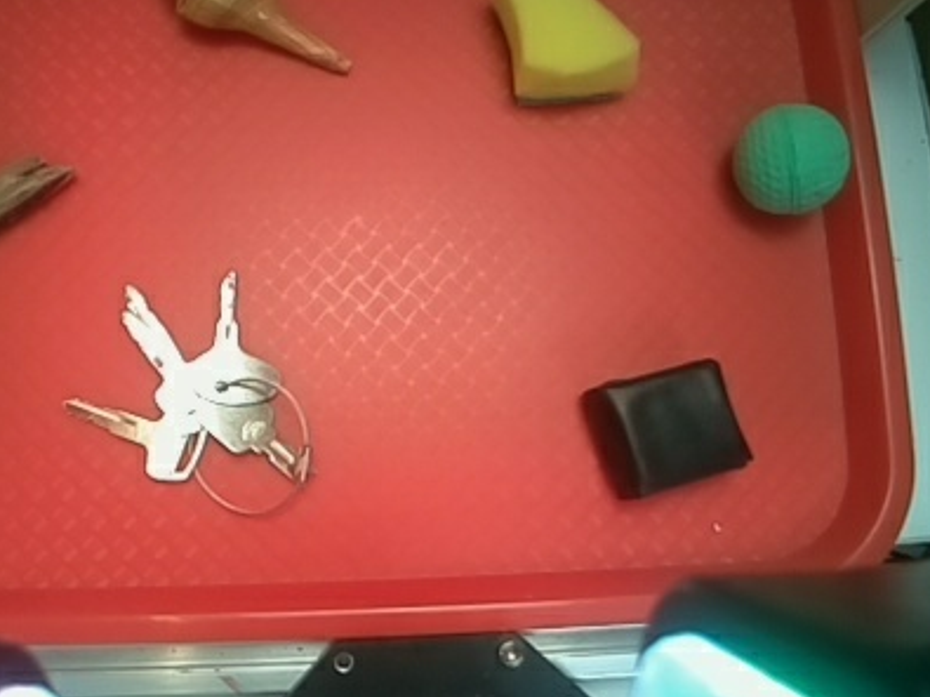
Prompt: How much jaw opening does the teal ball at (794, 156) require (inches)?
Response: 1.6 inches

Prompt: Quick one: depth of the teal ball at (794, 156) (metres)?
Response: 0.270 metres

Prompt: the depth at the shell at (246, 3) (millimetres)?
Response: 289 millimetres

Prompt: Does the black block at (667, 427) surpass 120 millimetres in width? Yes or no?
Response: no

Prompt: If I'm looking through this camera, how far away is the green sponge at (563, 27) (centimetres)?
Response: 27.8 centimetres

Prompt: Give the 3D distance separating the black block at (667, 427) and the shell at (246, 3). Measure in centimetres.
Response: 22.1 centimetres

